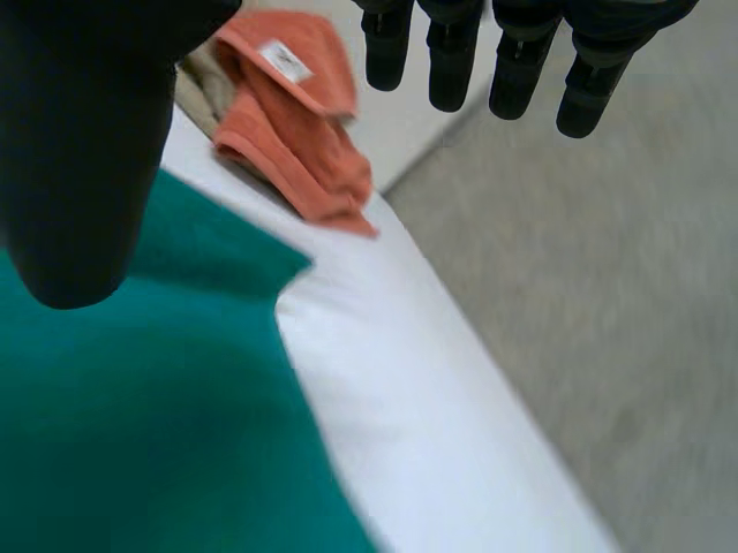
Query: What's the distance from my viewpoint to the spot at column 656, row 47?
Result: In camera coordinates, the spot at column 656, row 47 has a depth of 26.9 in.
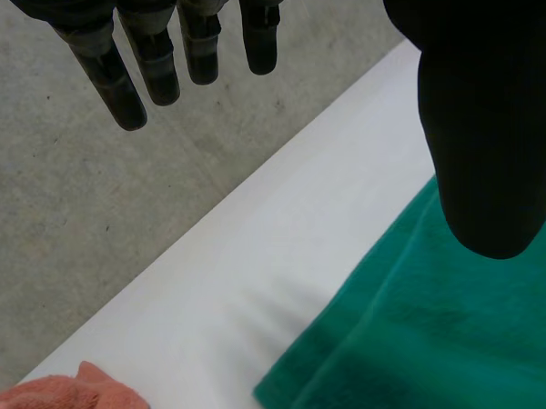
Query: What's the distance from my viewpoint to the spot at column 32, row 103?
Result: In camera coordinates, the spot at column 32, row 103 has a depth of 21.4 in.
